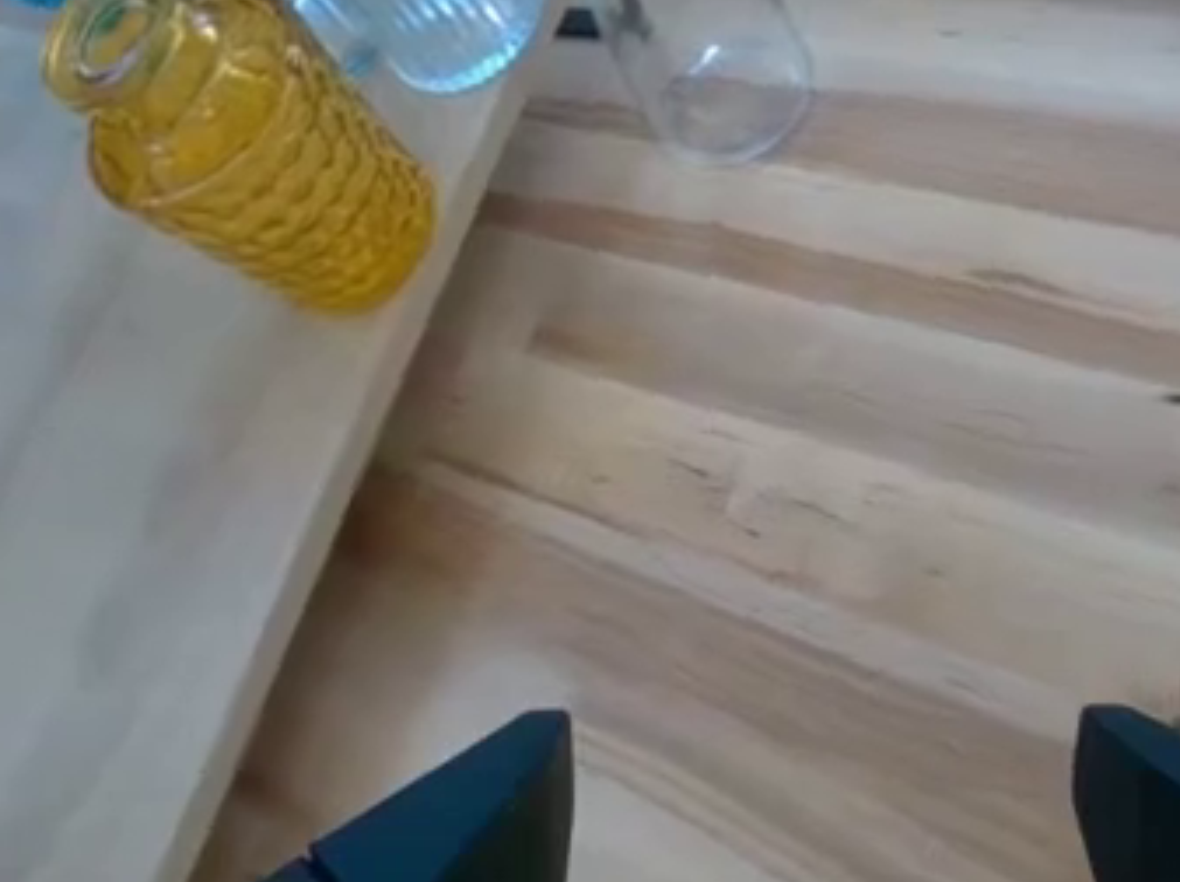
<question>Am I right that the amber-yellow vase is wider than 2.9 cm?</question>
<answer>Yes.</answer>
<question>Camera-to-amber-yellow vase range?</question>
<answer>29.8 cm.</answer>
